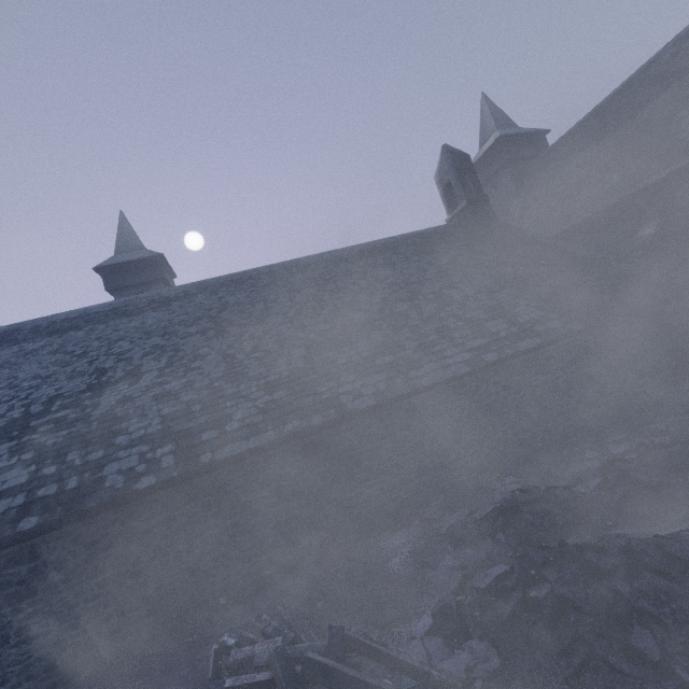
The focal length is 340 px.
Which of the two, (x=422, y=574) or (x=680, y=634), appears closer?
(x=680, y=634)

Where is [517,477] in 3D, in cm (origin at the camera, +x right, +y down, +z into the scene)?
(413, 318, 824)

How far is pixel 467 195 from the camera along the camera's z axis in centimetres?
1678

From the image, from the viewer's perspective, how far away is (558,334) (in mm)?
9703

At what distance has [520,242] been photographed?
48.5 feet

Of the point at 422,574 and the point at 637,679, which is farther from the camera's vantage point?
the point at 422,574

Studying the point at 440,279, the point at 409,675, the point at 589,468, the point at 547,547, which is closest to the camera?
the point at 409,675

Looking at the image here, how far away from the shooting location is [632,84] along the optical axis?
17.0 metres

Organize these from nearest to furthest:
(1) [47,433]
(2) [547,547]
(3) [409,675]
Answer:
1. (3) [409,675]
2. (2) [547,547]
3. (1) [47,433]

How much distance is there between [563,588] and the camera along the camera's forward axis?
12.6 feet

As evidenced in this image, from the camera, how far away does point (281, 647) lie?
451cm

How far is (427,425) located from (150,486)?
6197 millimetres

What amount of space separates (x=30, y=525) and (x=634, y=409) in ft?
48.6

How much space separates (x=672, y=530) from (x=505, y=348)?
527 cm

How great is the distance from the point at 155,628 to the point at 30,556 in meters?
2.67

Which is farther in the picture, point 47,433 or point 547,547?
point 47,433

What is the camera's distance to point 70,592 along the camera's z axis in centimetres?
641

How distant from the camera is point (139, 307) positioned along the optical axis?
42.8 feet

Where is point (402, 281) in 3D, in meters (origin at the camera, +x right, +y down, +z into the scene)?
(2.13, -2.33, 12.75)

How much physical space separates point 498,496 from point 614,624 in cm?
352

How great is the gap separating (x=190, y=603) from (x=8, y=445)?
219 inches

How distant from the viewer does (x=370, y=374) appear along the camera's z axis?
352 inches

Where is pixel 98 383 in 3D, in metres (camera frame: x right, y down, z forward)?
(-6.76, 1.08, 9.47)
